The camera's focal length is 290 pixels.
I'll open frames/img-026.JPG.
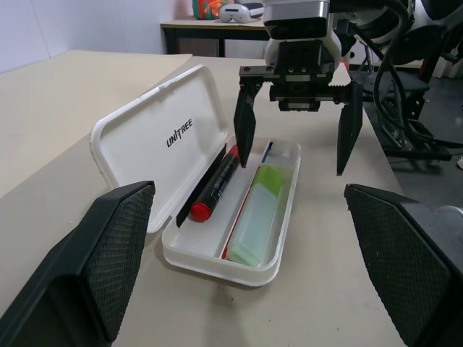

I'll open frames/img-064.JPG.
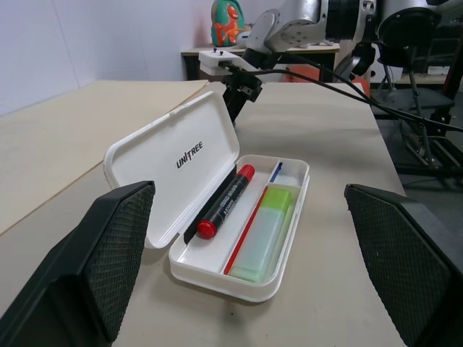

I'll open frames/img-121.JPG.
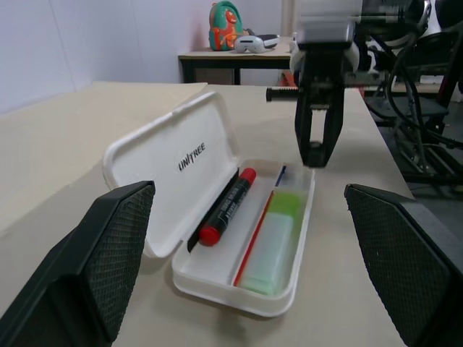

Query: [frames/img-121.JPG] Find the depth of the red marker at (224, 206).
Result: Close to 265 mm.
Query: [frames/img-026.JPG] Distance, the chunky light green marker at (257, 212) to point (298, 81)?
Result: I'd say 109 mm.
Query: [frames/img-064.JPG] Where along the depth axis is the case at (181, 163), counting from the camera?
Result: The depth is 270 mm.
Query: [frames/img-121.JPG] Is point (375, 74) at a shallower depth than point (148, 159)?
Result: No.
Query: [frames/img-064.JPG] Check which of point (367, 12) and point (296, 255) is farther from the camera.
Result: Point (367, 12).
